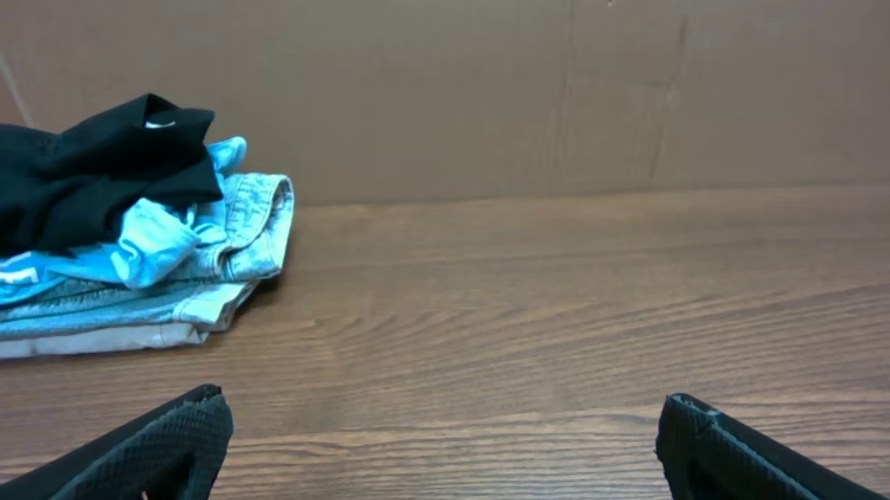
1. In this picture, the black fabric @ 78,172 is left of the gripper or right?
left
2. What forward advance puts the fingertips level with the black fabric @ 78,172?
10.7 in
